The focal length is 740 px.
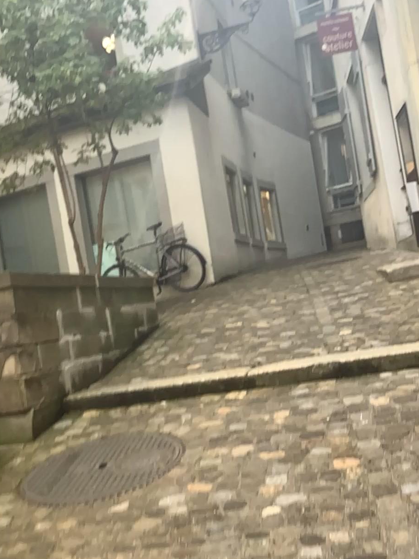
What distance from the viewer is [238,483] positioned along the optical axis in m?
2.77

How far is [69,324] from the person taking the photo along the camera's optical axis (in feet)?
14.5

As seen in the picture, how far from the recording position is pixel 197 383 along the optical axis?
4.09 meters

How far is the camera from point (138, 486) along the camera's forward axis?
2893mm

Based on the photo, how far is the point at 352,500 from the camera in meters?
2.48

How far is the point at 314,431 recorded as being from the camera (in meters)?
3.15

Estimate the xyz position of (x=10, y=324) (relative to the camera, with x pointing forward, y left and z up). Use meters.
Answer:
(3.97, 1.06, -0.24)

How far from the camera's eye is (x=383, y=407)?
3266 mm

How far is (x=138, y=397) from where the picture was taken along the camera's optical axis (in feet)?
13.4

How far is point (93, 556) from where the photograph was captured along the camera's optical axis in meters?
2.43

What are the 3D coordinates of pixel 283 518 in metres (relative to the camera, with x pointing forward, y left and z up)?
(2.46, -0.25, -0.80)
